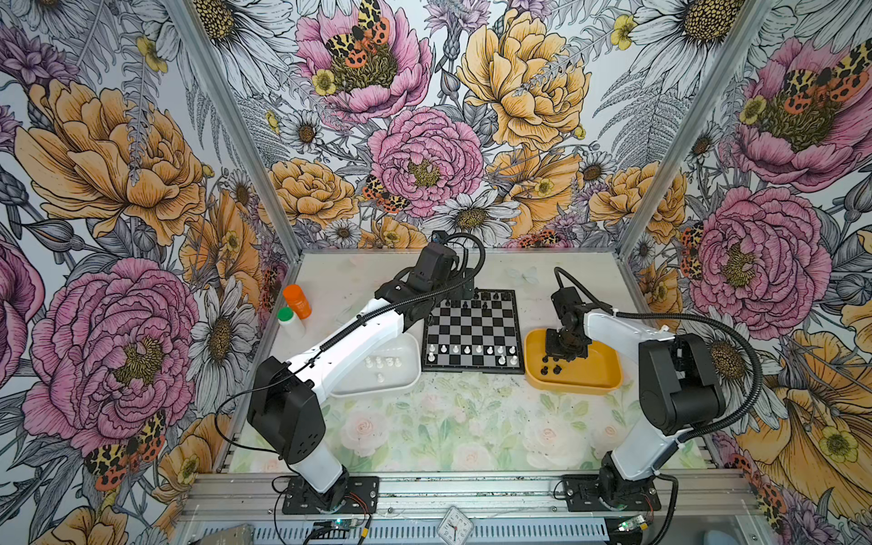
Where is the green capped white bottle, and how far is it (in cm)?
(293, 325), 95.1 cm
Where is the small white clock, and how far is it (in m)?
(454, 523), 0.700 m
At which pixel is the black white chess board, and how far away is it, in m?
(480, 334), 1.003 m
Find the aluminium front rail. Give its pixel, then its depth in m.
(735, 494), 0.771 m
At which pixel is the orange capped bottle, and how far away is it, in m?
(294, 295), 0.993 m
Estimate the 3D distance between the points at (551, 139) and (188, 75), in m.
0.899
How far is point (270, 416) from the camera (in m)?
0.466
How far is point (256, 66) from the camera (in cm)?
83.5
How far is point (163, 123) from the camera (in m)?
0.699
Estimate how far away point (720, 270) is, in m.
0.852
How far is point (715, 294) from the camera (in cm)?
87.0
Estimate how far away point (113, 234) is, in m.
0.589
